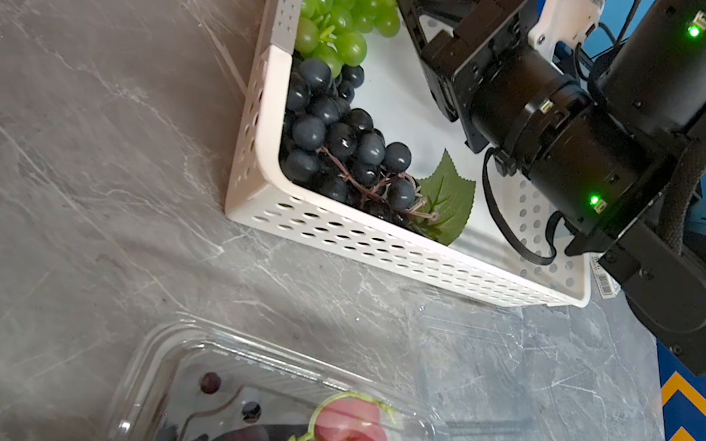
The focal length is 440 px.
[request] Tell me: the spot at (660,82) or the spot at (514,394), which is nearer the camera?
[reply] The spot at (660,82)
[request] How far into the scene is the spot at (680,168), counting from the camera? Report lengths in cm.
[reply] 18.7 centimeters
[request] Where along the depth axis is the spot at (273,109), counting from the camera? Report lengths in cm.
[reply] 21.4 centimeters
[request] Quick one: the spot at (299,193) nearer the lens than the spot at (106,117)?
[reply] Yes
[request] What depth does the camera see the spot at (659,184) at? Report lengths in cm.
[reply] 20.7 centimeters
